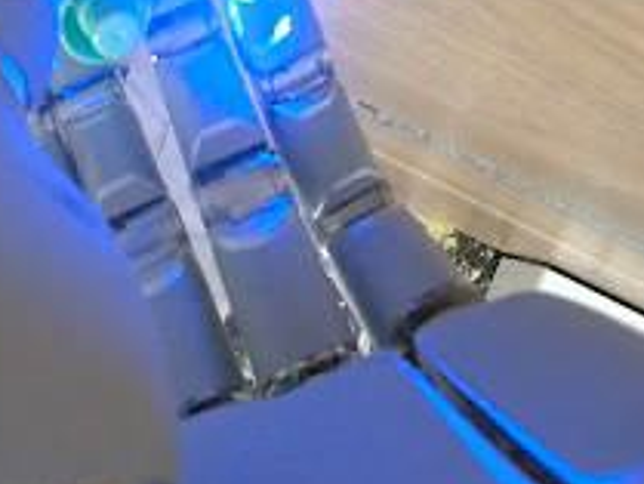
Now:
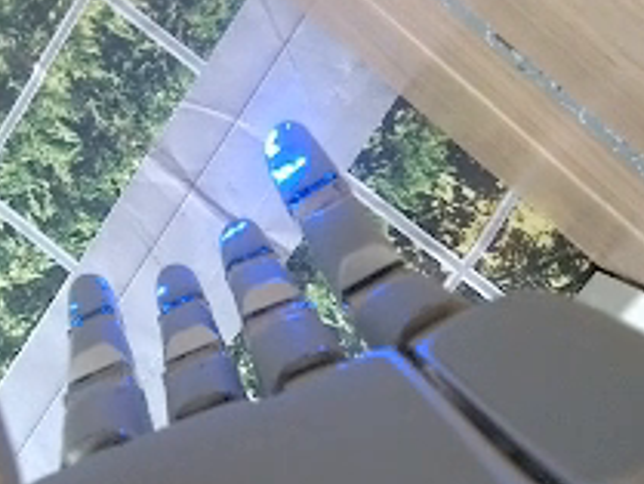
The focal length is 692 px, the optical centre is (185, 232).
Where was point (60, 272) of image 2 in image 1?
out of view
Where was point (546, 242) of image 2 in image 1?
[452, 243]
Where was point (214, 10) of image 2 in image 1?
hidden
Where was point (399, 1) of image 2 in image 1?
hidden
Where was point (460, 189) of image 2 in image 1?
hidden
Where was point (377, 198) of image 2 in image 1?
hidden
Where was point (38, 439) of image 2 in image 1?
out of view
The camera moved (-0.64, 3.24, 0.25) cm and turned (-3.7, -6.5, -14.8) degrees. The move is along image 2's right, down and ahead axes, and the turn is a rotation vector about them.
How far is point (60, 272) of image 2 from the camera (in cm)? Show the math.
Same point in image 1: out of view, so can't triangulate
Depth ≈ 61.6 cm
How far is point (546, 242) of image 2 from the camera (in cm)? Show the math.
Same point in image 1: (452, 243)
Lens distortion: small
Without the rotation = (452, 243) rotated by (3.7, 6.5, 14.8) degrees = (539, 280)
Shift in y = 280 - 242 = 38 px
Pixels from centre = 280 - 232 = 48 px
Depth = (focal length · move down - pixels from centre · move ahead) / shift = (692 · 3.24 - 48 · 0.25) / 38 = (2242.08 - 12) / 38 = 2230.08 / 38 = 58.7 cm
